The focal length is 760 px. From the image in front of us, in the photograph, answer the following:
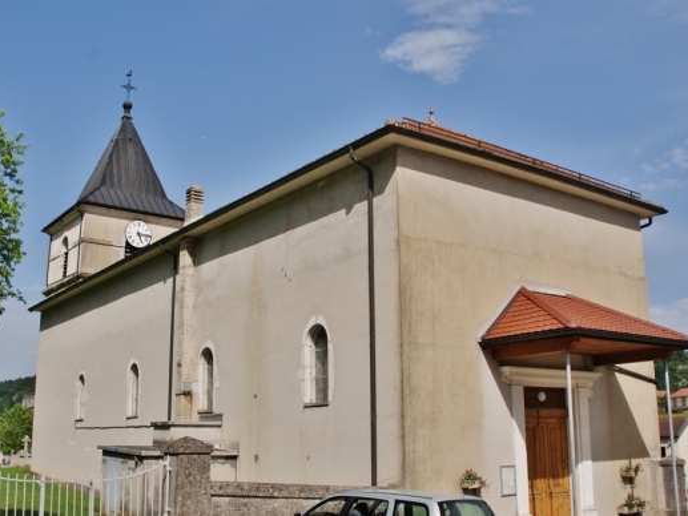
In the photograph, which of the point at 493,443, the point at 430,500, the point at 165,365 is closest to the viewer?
the point at 430,500

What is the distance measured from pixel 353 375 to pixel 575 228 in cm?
608

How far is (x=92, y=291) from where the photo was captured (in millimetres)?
26044

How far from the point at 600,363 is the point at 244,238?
8.19 meters

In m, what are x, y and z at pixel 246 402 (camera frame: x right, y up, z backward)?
(-2.13, -3.16, -16.53)

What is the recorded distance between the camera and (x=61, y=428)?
89.9 ft

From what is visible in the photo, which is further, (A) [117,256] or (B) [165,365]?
(A) [117,256]

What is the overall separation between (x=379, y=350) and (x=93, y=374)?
606 inches

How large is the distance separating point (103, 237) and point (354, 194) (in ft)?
61.4

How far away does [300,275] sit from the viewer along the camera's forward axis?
15.3m

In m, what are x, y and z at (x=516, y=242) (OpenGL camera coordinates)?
(3.36, 0.30, -14.73)

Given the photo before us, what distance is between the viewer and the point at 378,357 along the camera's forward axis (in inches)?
508

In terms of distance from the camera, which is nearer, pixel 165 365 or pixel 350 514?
pixel 350 514

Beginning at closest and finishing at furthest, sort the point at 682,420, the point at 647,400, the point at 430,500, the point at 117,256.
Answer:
the point at 430,500 < the point at 647,400 < the point at 117,256 < the point at 682,420

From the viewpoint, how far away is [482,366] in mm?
13374

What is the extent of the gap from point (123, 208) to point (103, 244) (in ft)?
5.68

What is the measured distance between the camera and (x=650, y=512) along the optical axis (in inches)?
606

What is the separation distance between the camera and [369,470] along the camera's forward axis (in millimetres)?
12766

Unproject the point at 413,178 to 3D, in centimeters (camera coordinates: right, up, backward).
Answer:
(121, 139, -1324)

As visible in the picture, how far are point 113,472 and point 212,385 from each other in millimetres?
3169

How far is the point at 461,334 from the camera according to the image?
1323 cm

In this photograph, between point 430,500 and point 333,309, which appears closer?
point 430,500

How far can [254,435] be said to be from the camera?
16083mm
